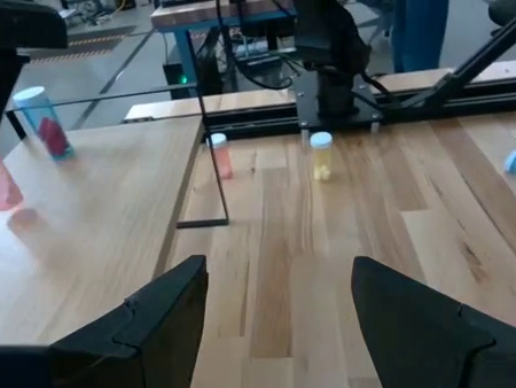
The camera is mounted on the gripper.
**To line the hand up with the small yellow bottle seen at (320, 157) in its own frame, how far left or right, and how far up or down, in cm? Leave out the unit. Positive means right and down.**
(+7.6, +4.5)

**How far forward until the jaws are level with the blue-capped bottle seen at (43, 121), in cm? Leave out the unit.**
23.6

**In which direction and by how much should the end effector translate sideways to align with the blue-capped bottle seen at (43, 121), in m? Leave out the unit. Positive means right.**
-0.196

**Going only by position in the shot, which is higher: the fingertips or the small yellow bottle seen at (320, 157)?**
the small yellow bottle seen at (320, 157)

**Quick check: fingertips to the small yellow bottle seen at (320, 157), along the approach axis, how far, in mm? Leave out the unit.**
374

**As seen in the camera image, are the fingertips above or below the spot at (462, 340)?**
above

